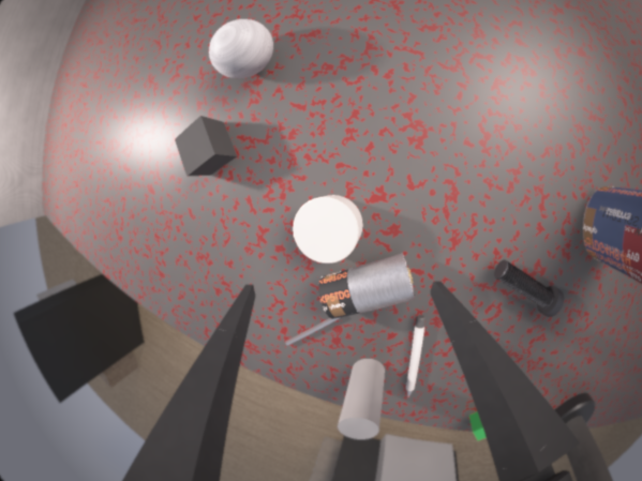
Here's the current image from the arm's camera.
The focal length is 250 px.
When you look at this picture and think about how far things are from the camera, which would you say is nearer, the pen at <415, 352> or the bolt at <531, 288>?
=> The bolt
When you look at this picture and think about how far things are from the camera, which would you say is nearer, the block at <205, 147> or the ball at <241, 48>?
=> The ball
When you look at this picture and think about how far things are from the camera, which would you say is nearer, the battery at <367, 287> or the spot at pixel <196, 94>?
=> The battery at <367, 287>
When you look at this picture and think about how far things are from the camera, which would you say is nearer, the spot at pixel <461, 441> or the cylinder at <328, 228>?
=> The cylinder at <328, 228>
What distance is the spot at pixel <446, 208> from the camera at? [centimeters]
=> ~16.2 cm
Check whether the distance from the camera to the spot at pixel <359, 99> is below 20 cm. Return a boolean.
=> True
